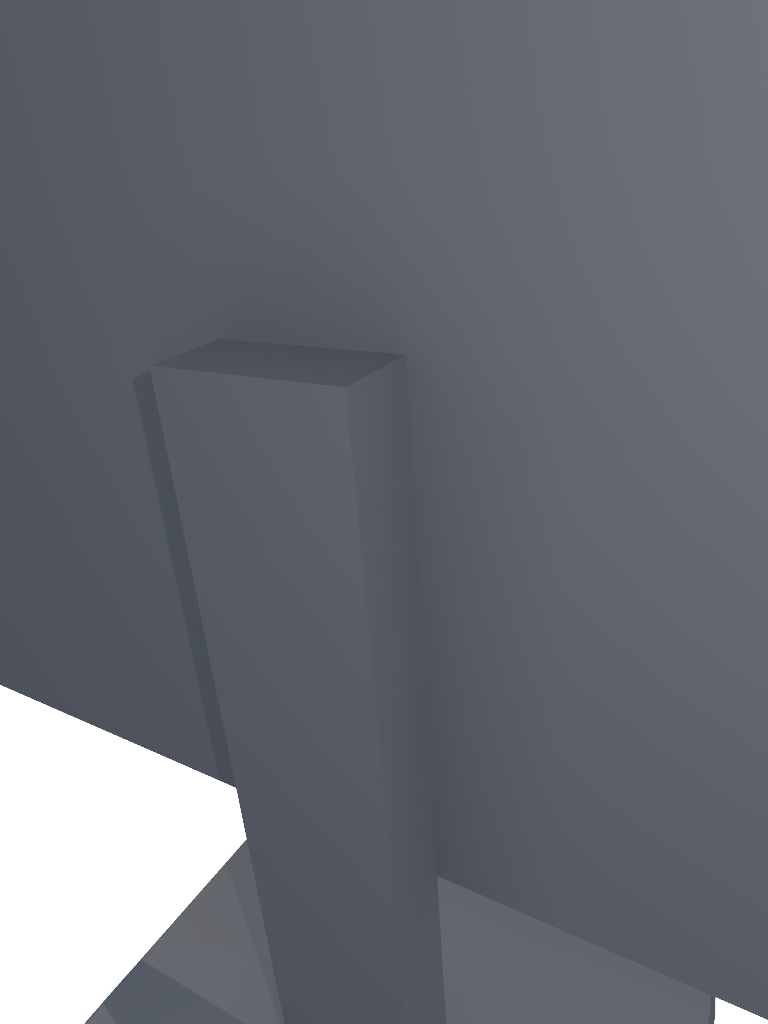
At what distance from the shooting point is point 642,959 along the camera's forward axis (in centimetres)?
22.3

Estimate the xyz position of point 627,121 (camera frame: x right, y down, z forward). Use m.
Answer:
(0.042, -0.068, 0.138)

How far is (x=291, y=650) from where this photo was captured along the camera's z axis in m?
0.204

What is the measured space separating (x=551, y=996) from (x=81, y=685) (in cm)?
22.6

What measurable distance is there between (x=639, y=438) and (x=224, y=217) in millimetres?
110

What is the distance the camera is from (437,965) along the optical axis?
0.268m

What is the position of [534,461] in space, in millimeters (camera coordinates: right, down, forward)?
(33, -11, 175)

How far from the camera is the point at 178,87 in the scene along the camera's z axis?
182 millimetres

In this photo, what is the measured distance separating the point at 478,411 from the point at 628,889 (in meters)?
0.137

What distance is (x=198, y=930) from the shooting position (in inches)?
13.99

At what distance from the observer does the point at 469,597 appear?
201 mm

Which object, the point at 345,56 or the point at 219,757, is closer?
the point at 345,56

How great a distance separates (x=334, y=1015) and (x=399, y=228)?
0.257 metres

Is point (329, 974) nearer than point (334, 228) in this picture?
No

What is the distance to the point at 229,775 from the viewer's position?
295mm

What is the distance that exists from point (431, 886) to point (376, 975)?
32 mm

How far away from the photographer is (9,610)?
329 mm

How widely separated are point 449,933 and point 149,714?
16.3cm

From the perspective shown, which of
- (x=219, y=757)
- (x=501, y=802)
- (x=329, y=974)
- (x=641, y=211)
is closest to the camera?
(x=641, y=211)

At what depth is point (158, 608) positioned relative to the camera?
273 millimetres

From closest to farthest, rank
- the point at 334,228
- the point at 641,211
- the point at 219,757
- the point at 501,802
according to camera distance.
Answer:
the point at 641,211
the point at 334,228
the point at 501,802
the point at 219,757

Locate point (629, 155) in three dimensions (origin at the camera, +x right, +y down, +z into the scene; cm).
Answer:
(4.3, -6.3, 14.0)
